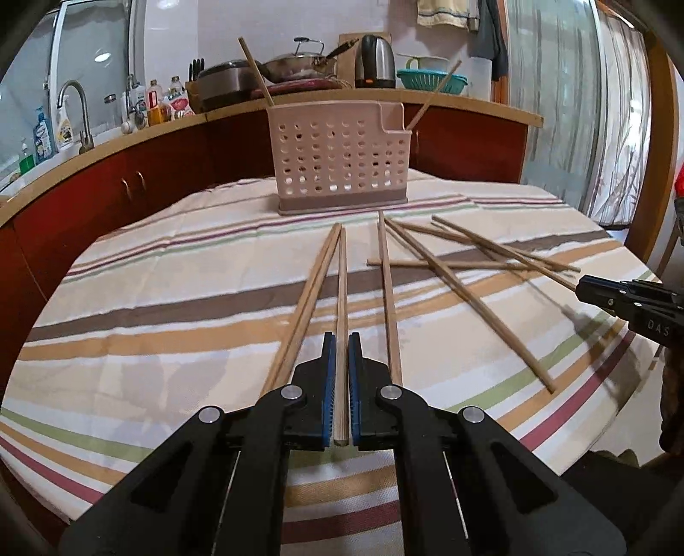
- Camera-to-surface at column 506, row 226 range?
- around 30.8 centimetres
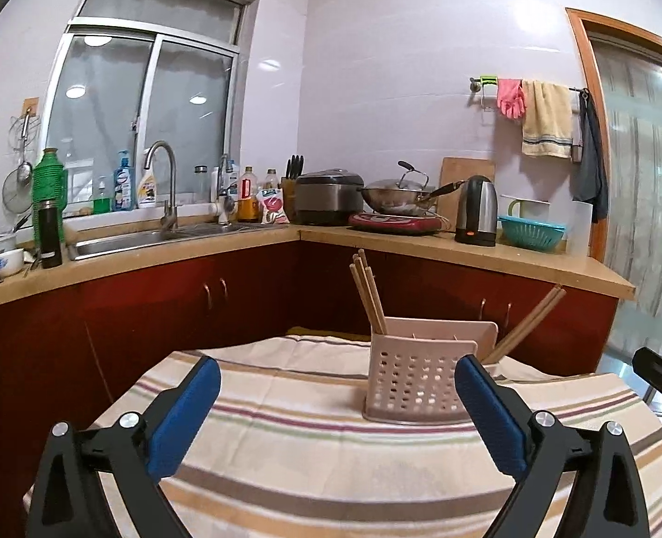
- Camera-to-surface at column 160, row 442 range?
- around 6.2 centimetres
